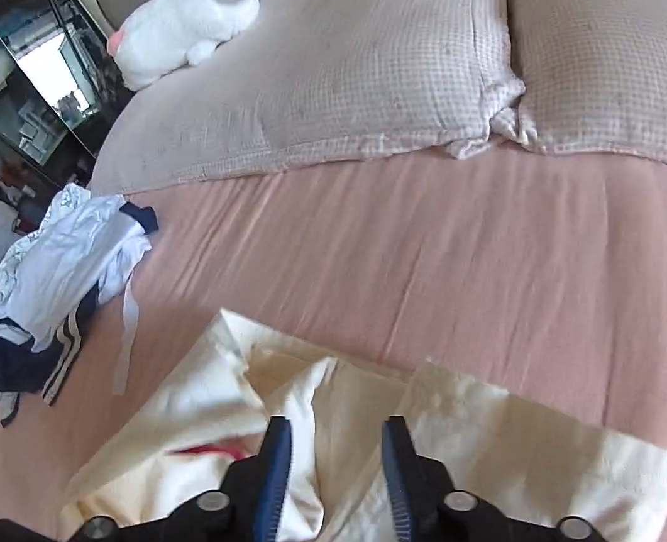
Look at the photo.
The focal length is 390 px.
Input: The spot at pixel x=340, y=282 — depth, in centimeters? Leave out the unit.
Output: 25.4
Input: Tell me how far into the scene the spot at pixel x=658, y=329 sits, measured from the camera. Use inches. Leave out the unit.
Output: 5.8
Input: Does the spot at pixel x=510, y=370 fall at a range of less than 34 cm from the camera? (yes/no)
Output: Yes.
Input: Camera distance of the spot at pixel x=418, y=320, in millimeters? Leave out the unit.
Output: 214
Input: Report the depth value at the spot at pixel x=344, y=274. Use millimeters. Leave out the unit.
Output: 256
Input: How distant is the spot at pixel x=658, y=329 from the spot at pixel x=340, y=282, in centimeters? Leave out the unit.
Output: 19.6
